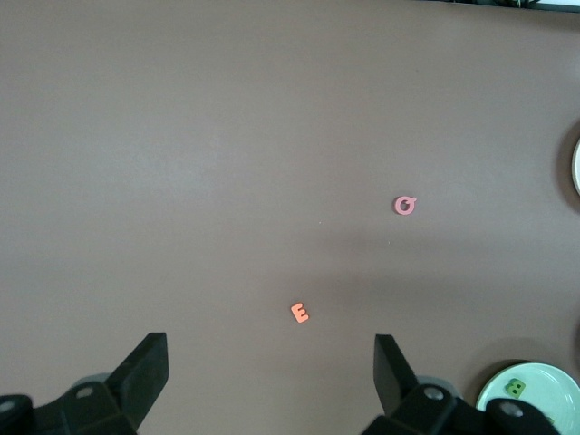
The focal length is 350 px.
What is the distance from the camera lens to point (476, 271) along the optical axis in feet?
2.055

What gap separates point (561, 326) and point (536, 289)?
0.281ft

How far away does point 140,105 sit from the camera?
0.589 meters

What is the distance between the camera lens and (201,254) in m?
0.610

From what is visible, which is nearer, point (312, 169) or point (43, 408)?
point (43, 408)

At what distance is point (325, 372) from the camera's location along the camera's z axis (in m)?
0.630

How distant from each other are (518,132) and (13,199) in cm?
88.3

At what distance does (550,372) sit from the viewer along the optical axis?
2.058ft

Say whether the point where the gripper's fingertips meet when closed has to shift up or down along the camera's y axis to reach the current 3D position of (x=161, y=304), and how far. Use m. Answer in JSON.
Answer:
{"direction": "down", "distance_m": 0.084}

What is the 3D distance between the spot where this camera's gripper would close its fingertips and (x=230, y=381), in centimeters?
52.4

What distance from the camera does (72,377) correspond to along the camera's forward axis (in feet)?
2.025

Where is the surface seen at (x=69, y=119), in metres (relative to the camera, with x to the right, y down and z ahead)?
(-0.377, -0.173, 0.588)

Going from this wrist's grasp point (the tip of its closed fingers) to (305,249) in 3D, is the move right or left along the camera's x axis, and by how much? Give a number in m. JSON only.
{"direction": "right", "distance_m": 0.033}

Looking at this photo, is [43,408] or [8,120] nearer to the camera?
[43,408]

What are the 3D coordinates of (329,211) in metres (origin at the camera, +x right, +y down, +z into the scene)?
(0.063, -0.017, 0.612)

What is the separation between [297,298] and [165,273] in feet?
0.772

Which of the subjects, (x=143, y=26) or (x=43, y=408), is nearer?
(x=43, y=408)

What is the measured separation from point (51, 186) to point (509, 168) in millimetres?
797

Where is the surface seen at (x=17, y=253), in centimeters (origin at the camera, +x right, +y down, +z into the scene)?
(-47.4, 5.5, 60.0)

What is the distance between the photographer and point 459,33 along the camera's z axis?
598 mm

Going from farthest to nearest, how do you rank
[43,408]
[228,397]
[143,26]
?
[228,397]
[143,26]
[43,408]

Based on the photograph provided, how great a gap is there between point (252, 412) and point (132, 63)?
0.643 meters

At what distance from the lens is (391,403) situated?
123 mm

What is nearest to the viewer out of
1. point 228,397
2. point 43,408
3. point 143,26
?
point 43,408

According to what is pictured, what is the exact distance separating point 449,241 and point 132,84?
60.9cm

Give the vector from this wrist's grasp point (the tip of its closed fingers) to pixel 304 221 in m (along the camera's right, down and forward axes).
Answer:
(0.030, -0.062, 0.447)

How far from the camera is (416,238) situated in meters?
0.619
